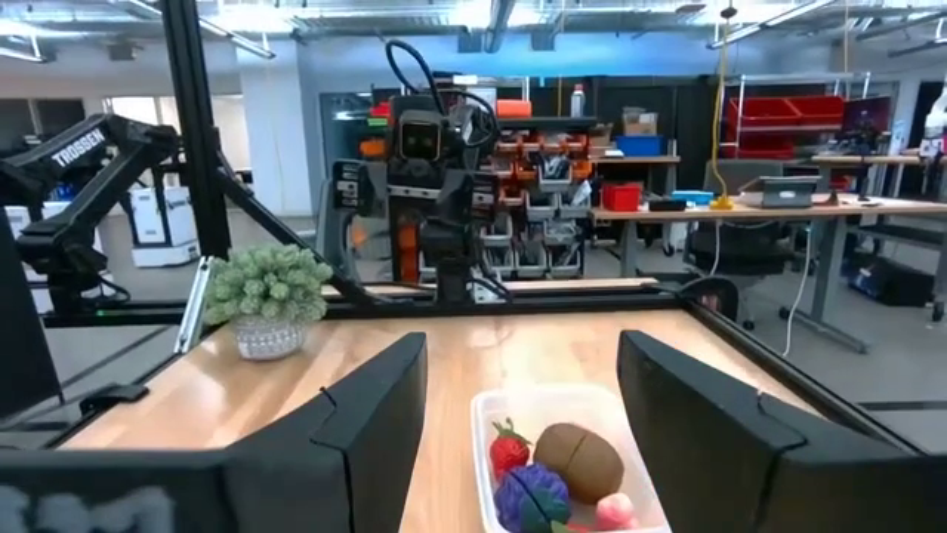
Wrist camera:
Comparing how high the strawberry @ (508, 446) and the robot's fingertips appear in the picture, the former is lower.
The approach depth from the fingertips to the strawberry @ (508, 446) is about 20.7 centimeters.
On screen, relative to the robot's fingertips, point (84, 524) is lower.
